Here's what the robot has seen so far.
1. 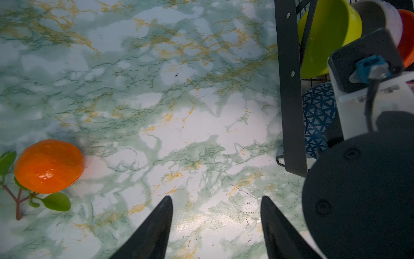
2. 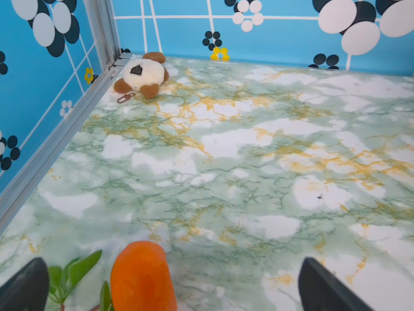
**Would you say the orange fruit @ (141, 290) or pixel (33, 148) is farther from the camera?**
Pixel (33, 148).

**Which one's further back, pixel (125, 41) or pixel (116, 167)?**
Pixel (125, 41).

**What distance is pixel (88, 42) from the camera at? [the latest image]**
About 47.2 cm.

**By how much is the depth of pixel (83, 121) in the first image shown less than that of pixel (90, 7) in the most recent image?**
21.8 cm.

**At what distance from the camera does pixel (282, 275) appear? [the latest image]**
About 25.6 cm.

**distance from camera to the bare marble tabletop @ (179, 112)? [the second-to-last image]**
About 25.5 cm.

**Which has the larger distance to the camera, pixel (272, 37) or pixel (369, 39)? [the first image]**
Pixel (272, 37).

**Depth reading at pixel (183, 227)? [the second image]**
About 27.9 cm.

